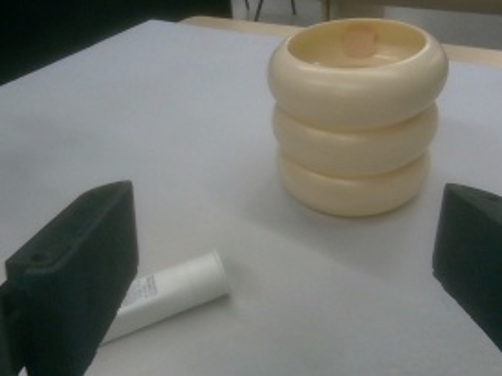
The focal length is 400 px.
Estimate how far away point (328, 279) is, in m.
0.226
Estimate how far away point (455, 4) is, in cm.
153.4
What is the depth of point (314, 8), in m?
2.451
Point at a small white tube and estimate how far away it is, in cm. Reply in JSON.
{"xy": [191, 283], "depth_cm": 20.8}
